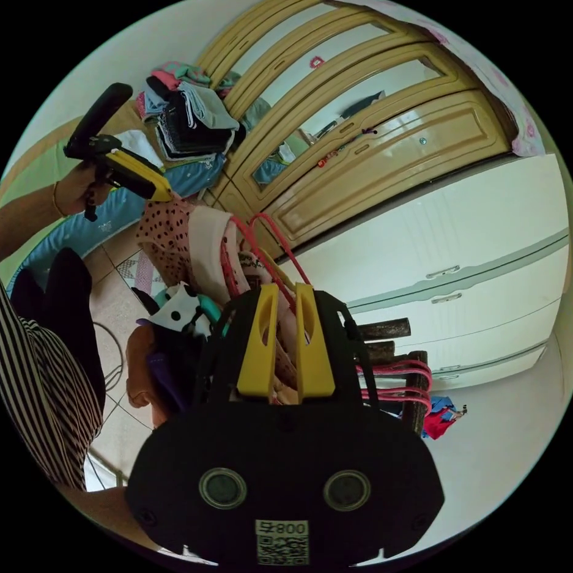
<question>Please tell me the depth of the spot at pixel 411,159 as seen from the camera. A rough figure will do.</question>
<answer>The z-distance from the camera to the spot at pixel 411,159 is 0.8 m.</answer>
<question>Range to the spot at pixel 148,287? A rough figure will do.</question>
<answer>The depth of the spot at pixel 148,287 is 1.2 m.</answer>
<question>Distance of the spot at pixel 277,218 from the lens? A rough figure will do.</question>
<answer>Along the camera's viewing axis, the spot at pixel 277,218 is 1.5 m out.</answer>
<question>Less than 2.3 m between the lens and the spot at pixel 331,197? Return a boolean.</question>
<answer>True</answer>
<question>How far is the spot at pixel 380,307 from me, looking through this camera? A rough figure will do.</question>
<answer>From where the picture was taken, the spot at pixel 380,307 is about 1.5 m away.</answer>
<question>How far into the scene is the spot at pixel 328,232, counting from the camera? A rough figure will do.</question>
<answer>The z-distance from the camera to the spot at pixel 328,232 is 1.4 m.</answer>
<question>Compute the depth of the spot at pixel 403,309 in camera coordinates. A rough figure will do.</question>
<answer>The z-distance from the camera to the spot at pixel 403,309 is 1.4 m.</answer>
<question>How far is the spot at pixel 148,287 from the spot at pixel 331,197? A rough figure will do.</question>
<answer>Between the spot at pixel 148,287 and the spot at pixel 331,197, the distance is 1.7 m.</answer>
